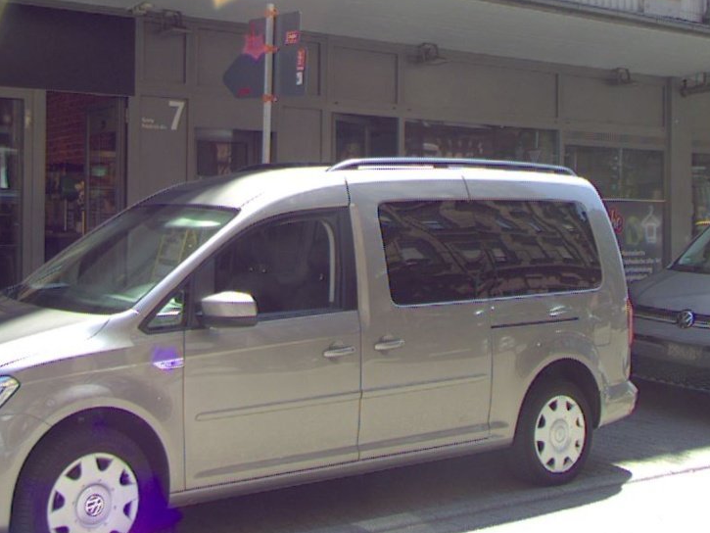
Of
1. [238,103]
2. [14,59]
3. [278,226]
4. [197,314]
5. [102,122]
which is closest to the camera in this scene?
[197,314]

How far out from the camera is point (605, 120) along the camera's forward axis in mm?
14701

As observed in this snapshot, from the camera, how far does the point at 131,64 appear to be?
32.4 feet

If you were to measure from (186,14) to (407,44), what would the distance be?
321 centimetres

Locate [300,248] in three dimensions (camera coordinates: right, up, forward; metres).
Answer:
(-0.37, 0.11, 6.21)

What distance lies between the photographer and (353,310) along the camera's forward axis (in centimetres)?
505

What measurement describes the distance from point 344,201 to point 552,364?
1.70 m

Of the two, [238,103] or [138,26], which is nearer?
[138,26]

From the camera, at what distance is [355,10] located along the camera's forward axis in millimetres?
10649

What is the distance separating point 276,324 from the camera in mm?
4701

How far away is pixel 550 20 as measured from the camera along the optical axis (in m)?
11.7

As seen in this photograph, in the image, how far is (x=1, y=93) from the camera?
9.10 meters

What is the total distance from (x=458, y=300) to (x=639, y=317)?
5.58 feet

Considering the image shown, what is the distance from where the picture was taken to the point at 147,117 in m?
10.1

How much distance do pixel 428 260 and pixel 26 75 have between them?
5453mm

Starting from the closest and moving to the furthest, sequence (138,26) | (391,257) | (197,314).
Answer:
1. (197,314)
2. (391,257)
3. (138,26)

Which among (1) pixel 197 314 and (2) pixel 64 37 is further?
(2) pixel 64 37

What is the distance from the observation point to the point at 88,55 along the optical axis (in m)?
9.56

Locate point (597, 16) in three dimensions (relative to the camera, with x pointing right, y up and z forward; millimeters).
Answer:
(2791, 2832, 11669)

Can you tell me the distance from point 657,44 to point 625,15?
1.92 metres

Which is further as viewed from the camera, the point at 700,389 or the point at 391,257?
the point at 700,389

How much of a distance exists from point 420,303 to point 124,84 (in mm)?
5549

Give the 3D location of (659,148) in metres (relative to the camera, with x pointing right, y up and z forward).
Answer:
(4.72, 1.82, 16.03)
